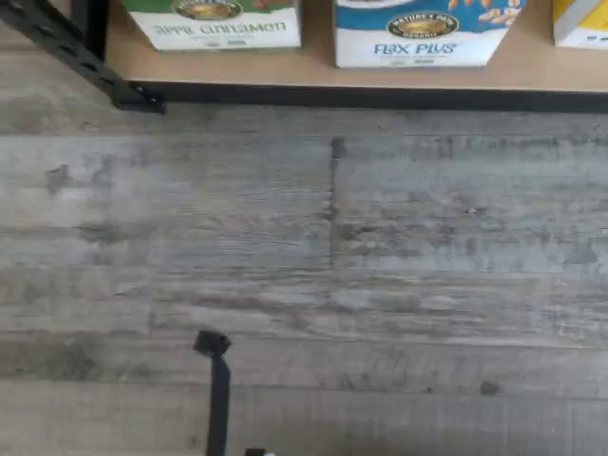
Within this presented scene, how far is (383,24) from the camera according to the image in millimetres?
408

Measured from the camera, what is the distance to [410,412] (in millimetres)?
561

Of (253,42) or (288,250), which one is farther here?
(288,250)

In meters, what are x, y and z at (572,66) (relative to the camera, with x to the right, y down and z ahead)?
(0.221, -0.145, 0.489)

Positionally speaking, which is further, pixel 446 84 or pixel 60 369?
pixel 60 369

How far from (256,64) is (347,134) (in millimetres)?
121

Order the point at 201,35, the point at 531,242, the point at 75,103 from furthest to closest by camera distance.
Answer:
the point at 75,103
the point at 531,242
the point at 201,35

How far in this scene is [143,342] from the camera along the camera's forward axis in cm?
58.0

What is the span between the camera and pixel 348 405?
565 millimetres

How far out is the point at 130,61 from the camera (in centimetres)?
50.6

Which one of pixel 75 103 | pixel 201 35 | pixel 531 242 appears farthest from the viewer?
pixel 75 103

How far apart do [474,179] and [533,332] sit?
0.158 meters

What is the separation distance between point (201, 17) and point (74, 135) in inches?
9.27

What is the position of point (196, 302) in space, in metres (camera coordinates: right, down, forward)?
(-0.117, 0.065, 0.577)

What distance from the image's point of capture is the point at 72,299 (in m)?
0.586

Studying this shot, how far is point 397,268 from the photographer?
56.4cm

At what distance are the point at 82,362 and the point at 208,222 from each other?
19.1 cm

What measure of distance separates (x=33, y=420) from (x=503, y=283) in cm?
49.0

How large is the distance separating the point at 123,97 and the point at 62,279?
196mm

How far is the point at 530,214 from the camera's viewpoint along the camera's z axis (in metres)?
0.558

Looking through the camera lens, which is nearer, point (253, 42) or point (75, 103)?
point (253, 42)

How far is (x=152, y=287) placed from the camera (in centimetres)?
58.0

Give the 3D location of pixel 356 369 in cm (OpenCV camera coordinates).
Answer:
(4.4, 12.9, 56.4)
